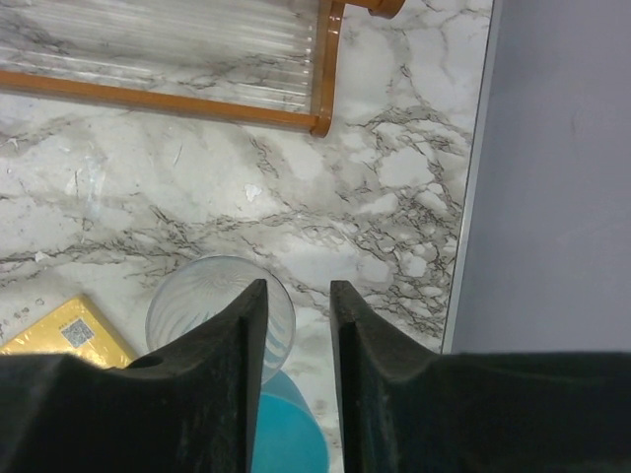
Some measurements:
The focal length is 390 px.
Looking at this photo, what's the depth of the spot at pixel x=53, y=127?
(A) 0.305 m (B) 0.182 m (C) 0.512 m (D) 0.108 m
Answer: A
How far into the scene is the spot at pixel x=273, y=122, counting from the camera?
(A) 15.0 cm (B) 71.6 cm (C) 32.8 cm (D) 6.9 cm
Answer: C
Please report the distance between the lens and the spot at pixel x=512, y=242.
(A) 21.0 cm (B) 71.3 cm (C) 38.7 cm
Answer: C
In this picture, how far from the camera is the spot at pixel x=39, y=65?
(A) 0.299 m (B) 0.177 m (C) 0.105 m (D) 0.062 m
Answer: A
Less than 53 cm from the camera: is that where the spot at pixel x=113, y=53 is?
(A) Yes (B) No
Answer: A
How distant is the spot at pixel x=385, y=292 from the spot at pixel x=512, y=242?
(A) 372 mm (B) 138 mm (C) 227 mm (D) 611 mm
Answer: B
